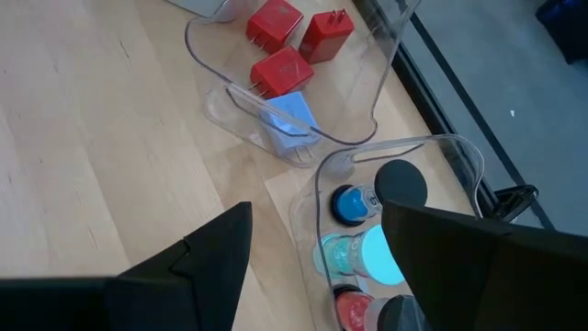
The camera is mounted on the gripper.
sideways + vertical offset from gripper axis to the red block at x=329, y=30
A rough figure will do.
3 cm right and 8 cm up.
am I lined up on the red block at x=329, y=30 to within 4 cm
no
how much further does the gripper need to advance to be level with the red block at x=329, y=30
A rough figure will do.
About 26 cm.
